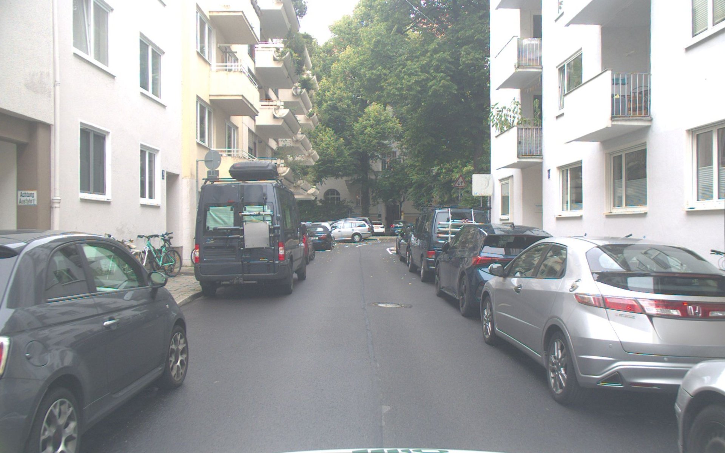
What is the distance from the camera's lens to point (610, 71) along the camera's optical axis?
11.9 meters

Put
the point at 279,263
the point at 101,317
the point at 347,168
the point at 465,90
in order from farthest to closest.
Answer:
the point at 347,168
the point at 465,90
the point at 279,263
the point at 101,317

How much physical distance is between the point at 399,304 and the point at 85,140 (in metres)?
7.29

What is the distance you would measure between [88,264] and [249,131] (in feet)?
83.0

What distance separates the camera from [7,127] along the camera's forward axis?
10.1 m

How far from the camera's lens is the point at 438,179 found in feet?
186

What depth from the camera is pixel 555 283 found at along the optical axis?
606cm

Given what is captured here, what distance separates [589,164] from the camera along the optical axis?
49.8 feet

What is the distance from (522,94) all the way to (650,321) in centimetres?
1712

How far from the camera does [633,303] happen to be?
4.73 m

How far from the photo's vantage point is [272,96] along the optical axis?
118 feet

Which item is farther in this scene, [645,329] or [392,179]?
[392,179]

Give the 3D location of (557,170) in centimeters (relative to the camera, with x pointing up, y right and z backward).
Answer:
(142, 542, -1744)

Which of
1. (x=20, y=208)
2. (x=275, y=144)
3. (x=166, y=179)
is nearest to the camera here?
(x=20, y=208)

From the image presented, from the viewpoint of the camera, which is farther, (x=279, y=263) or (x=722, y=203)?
(x=279, y=263)

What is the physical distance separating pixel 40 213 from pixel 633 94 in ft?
41.8

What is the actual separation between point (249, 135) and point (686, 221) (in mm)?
21485

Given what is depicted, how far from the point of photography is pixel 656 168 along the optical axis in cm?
1186

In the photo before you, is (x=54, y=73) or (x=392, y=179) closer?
(x=54, y=73)

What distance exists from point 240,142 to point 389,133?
30.5 m

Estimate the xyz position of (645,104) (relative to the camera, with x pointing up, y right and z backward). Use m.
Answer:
(2.22, 5.47, -12.02)

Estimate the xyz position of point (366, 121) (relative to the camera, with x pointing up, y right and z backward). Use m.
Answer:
(8.99, -0.18, -56.66)

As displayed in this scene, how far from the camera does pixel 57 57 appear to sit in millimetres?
11412
